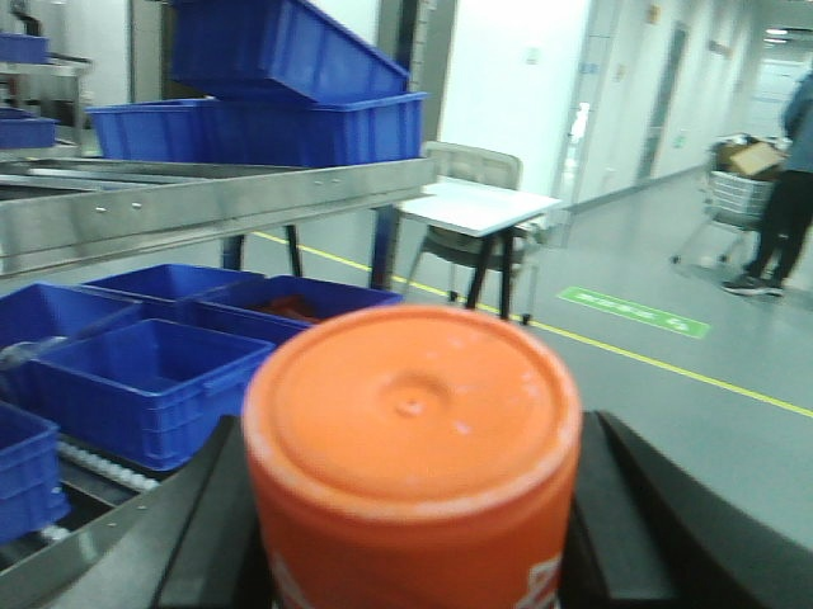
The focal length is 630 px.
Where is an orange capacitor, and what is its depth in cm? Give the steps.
Position in the image: (413, 438)
Edge pixels: (247, 456), (578, 456)
Size in the image = 578 - 247 = 331 px
Real size ≈ 4.2 cm
Distance = focal length · real size / size in the image = 630 · 4.2 / 331 = 8.0 cm
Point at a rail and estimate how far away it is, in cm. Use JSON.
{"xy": [192, 204], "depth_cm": 94.3}
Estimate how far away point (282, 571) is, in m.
0.07
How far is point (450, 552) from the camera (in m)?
0.07
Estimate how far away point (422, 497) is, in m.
0.07
